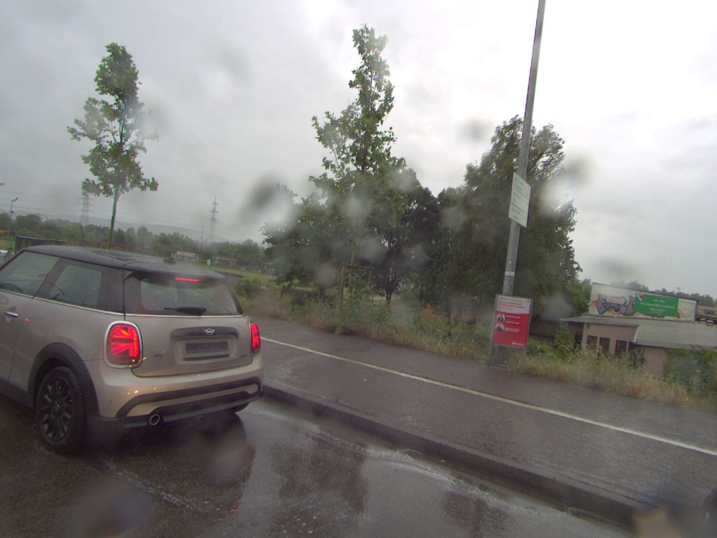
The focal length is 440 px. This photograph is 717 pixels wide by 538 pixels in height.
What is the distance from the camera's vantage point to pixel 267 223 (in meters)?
44.6

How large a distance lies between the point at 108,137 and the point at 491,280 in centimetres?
2518

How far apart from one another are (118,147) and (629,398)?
18.9 metres

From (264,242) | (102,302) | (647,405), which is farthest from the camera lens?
(264,242)

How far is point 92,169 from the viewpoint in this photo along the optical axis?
17599 millimetres

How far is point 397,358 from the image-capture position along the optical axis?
7543mm

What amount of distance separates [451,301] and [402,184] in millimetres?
26187

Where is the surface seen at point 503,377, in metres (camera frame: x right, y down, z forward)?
(2.40, 1.72, 7.14)

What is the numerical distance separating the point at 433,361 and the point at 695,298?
50697 mm

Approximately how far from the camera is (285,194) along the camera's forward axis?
45.0 metres

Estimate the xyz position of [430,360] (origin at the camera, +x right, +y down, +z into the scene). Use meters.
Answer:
(1.29, 1.56, 7.75)

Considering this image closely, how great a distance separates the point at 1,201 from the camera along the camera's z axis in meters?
19.9

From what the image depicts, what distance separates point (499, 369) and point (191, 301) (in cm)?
541

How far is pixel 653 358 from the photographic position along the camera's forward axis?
16.1m

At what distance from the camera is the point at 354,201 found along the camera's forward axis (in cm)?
1117

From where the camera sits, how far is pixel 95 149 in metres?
17.4

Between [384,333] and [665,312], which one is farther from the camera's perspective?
[665,312]

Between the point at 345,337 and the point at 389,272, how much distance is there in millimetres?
33909

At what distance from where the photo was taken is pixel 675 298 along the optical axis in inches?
1817

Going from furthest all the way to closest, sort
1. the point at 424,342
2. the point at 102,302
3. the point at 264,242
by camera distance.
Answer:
the point at 264,242
the point at 424,342
the point at 102,302

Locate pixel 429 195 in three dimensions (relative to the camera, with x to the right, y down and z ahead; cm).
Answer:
(644, -644, 4014)

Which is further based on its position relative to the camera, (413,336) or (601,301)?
(601,301)

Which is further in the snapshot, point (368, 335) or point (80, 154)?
point (80, 154)
